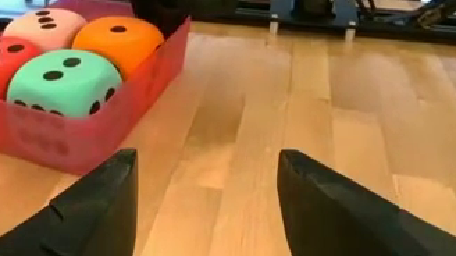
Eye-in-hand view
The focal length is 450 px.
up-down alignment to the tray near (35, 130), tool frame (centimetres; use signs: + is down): 11
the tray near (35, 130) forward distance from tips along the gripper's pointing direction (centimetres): 25
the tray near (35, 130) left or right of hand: left
